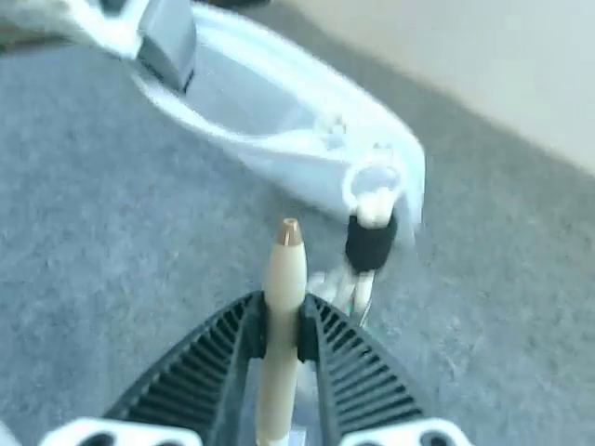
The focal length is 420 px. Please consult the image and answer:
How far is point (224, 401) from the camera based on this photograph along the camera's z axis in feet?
0.28

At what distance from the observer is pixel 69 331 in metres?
0.26

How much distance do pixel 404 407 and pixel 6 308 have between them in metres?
0.28

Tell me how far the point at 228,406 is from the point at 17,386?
8.41 inches

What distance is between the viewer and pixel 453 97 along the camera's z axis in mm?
517

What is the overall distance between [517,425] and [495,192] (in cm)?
22.3

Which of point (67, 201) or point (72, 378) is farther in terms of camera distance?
point (67, 201)

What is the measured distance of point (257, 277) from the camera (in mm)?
303

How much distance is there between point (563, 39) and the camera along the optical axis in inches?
15.77

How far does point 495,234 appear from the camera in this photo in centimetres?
35.8

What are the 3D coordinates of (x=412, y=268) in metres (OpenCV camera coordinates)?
(0.079, 0.034, 0.322)

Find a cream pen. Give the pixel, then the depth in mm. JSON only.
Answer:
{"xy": [284, 269], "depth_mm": 113}

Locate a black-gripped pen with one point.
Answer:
[371, 242]

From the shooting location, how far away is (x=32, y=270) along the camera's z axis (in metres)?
0.29

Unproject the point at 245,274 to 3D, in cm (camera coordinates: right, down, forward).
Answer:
(-4.6, 3.7, 30.4)

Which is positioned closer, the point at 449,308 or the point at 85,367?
the point at 85,367

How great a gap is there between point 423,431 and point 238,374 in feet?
0.14

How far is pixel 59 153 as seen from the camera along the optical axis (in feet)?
1.27
